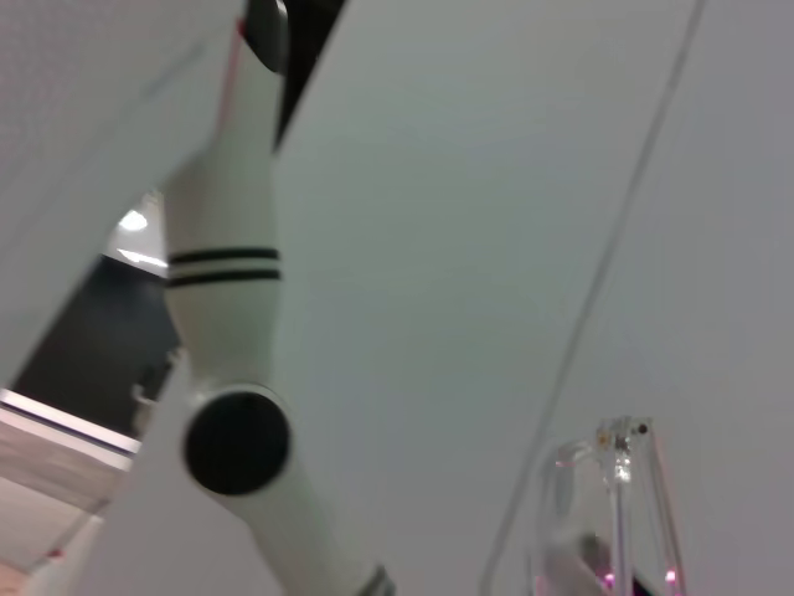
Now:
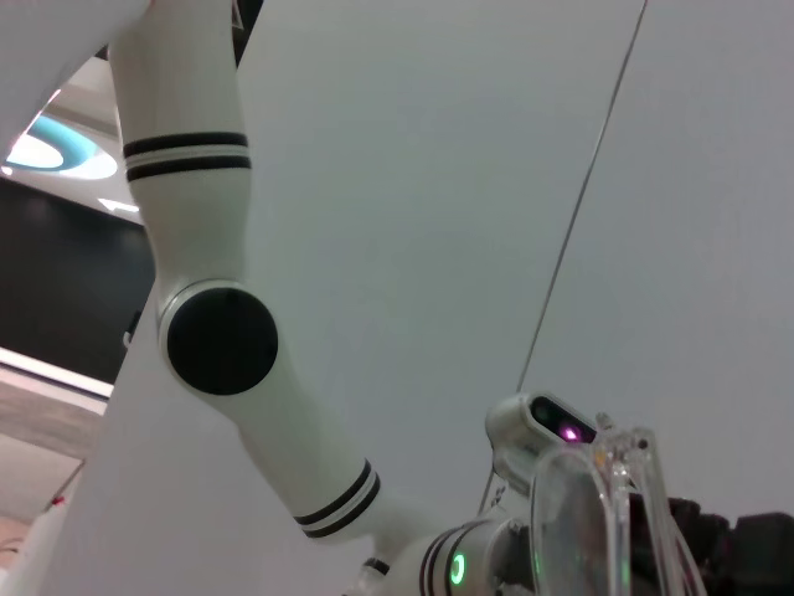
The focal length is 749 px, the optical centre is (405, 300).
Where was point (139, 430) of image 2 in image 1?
[153, 500]
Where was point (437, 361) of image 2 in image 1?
[445, 451]
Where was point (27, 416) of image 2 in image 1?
[31, 461]
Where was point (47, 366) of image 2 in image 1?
[55, 411]
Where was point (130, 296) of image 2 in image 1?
[144, 346]
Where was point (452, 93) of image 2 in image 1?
[474, 195]
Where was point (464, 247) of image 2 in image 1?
[478, 341]
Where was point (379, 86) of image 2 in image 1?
[406, 184]
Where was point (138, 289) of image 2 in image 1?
[151, 340]
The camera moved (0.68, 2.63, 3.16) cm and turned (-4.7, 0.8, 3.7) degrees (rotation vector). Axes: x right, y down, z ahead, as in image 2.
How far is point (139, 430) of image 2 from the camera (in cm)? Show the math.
Match in image 1: (153, 500)
Lens distortion: small
With the camera's turn undone = (153, 500) rotated by (4.7, -0.8, -3.7) degrees = (158, 452)
Disparity in y = 452 - 430 = 22 px
Pixels from centre = 452 - 300 = 152 px
Depth = (focal length × move down - pixels from centre × move ahead) / disparity = (749 × 2.63 - 152 × 3.16) / 22 = (1969.87 - 480.32) / 22 = 1489.55 / 22 = 67.7 cm
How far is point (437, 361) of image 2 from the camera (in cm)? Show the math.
Match in image 1: (445, 451)
Lens distortion: small
With the camera's turn undone = (445, 451) rotated by (4.7, -0.8, -3.7) degrees = (442, 385)
Disparity in y = 385 - 361 = 24 px
Pixels from centre = 385 - 300 = 85 px
Depth = (focal length × move down - pixels from centre × move ahead) / disparity = (749 × 2.63 - 85 × 3.16) / 24 = (1969.87 - 268.6) / 24 = 1701.27 / 24 = 70.9 cm
